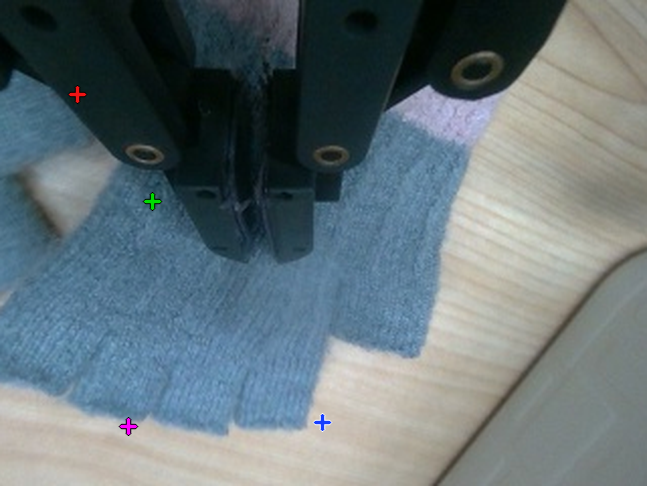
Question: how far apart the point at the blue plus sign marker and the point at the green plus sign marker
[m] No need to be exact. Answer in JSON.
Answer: {"estimate_m": 0.12}

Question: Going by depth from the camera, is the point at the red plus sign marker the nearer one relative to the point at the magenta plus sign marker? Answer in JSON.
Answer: {"estimate": true}

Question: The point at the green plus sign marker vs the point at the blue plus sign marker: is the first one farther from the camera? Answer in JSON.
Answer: {"estimate": false}

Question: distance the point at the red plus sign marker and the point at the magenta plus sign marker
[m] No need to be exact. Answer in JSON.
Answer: {"estimate_m": 0.15}

